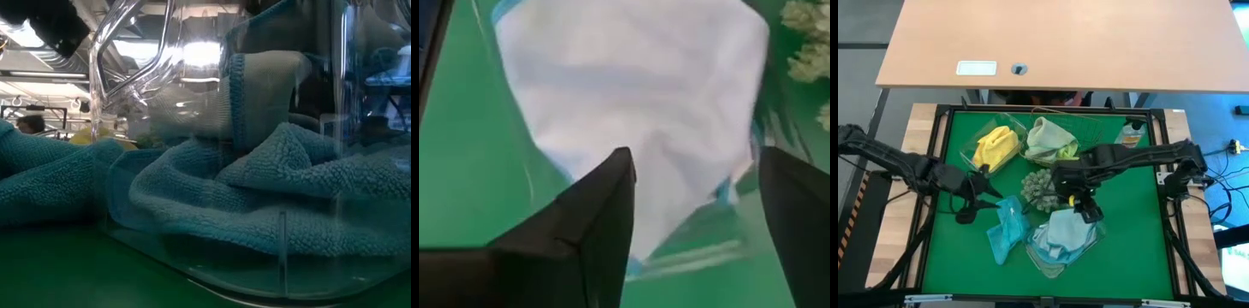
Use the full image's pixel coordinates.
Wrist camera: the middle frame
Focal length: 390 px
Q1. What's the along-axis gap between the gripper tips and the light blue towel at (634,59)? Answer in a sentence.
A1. Moving straight along its axis, the tool tip reaches the level of the light blue towel at (634,59) after 0.099 metres.

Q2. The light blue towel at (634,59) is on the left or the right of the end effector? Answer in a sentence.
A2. Aligning the TCP with the light blue towel at (634,59) requires a shift to the left.

